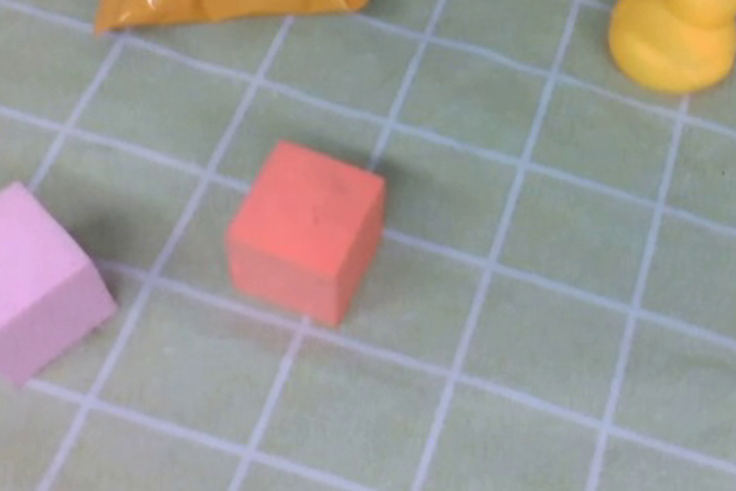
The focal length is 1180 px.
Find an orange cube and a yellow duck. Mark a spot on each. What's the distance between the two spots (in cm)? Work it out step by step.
Orange cube: at (306, 228), depth ≈ 33.7 cm
Yellow duck: at (674, 37), depth ≈ 41.1 cm
Offset in the image plane ≈ 13.0 cm
Depth offset = 41.1 - 33.7 = 7.4 cm
Distance = sqrt(offset in the image plane^2 + depth offset^2) = sqrt(13.0^2 + 7.4^2) = 15.0 cm
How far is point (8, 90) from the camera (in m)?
0.390
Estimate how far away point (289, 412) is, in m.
0.343
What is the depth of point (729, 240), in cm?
39.5
